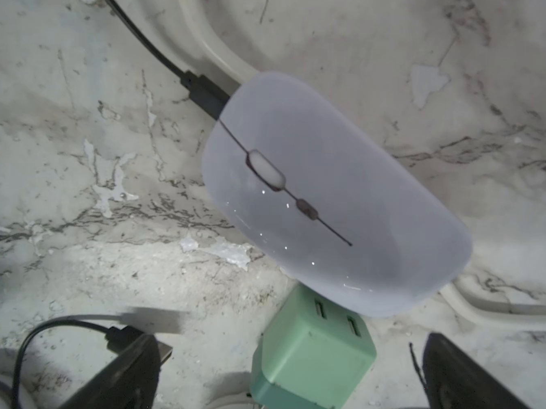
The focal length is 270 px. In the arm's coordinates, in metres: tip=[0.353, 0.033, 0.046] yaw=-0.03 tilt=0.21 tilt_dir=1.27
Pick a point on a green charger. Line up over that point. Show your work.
Green charger: pixel (311, 372)
Spot straight below the gripper: (283, 322)
Gap right in the picture: about 0.012 m
Gap up in the picture: about -0.020 m
Picture right, in the arm's axes = (cos(yaw), sin(yaw)) = (cos(-0.03), sin(-0.03)) = (1.000, -0.030)
Picture up, in the arm's axes = (-sin(yaw), cos(yaw)) = (0.030, 1.000)
Move = gap right * picture right + gap up * picture up = 0.012 * (1.000, -0.030) + (-0.020) * (0.030, 1.000) = (0.011, -0.020) m
Target = tip + move = (0.353, 0.033) + (0.011, -0.020) = (0.364, 0.013) m
Length of the move = sqrt(0.011^2 + (-0.020)^2) = 0.023 m
Lined up already (within 0.02 m)? 0.023 >= 0.02, so no
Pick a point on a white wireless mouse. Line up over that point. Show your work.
White wireless mouse: pixel (331, 194)
Spot straight below the gripper: (283, 322)
Gap right in the picture: about 0.015 m
Gap up in the picture: about 0.050 m
Picture right, in the arm's axes = (cos(yaw), sin(yaw)) = (cos(-0.03), sin(-0.03)) = (1.000, -0.030)
Picture up, in the arm's axes = (-sin(yaw), cos(yaw)) = (0.030, 1.000)
Move = gap right * picture right + gap up * picture up = 0.015 * (1.000, -0.030) + 0.050 * (0.030, 1.000) = (0.017, 0.050) m
Target = tip + move = (0.353, 0.033) + (0.017, 0.050) = (0.370, 0.083) m
Length of the move = sqrt(0.017^2 + 0.050^2) = 0.053 m
Lined up already (within 0.02 m)? 0.053 >= 0.02, so no
